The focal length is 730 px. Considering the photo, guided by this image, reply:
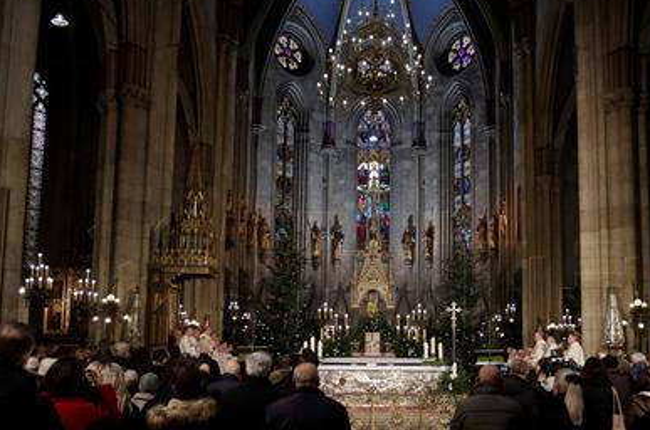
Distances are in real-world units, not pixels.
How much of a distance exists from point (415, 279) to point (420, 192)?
4.69 meters

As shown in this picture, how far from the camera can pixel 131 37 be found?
18450mm

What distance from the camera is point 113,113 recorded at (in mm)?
18048

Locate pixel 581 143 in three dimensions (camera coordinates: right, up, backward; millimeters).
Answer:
(6569, 1807, -18466)

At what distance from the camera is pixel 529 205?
24758 mm

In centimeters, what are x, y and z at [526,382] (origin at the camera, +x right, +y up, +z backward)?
(185, -153, -651)

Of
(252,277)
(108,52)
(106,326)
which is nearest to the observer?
(106,326)

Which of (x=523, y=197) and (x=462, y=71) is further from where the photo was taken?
(x=462, y=71)

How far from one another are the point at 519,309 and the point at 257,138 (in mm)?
15491

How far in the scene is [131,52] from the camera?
723 inches

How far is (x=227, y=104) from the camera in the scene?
1063 inches

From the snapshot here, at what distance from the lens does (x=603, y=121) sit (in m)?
17.9

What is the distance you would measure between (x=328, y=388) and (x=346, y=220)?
76.4ft

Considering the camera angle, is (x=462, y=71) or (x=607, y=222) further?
(x=462, y=71)

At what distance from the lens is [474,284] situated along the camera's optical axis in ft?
94.8

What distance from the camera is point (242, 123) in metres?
33.1

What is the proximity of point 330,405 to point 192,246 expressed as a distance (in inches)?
497

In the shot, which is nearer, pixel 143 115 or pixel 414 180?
pixel 143 115

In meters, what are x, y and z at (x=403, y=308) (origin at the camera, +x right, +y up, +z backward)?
(3.91, -4.61, -35.54)

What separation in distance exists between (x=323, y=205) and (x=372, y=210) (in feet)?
8.31

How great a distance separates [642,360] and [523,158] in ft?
57.3

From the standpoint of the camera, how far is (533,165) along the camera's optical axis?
2515cm

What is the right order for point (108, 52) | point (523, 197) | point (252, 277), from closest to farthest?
point (108, 52) < point (523, 197) < point (252, 277)
